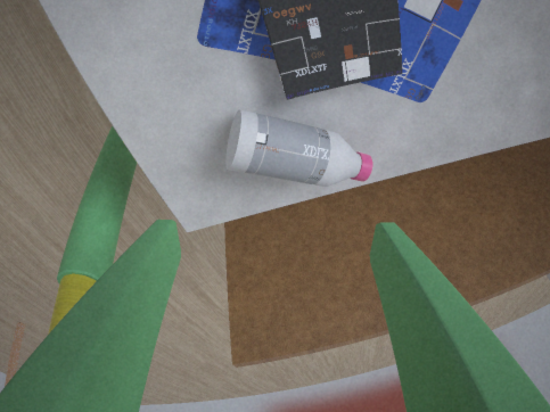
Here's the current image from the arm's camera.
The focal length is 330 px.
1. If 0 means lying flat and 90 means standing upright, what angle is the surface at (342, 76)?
0°
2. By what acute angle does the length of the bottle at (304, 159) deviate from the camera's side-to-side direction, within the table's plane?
19°
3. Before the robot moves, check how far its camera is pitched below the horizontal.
43°
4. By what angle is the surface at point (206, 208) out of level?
0°
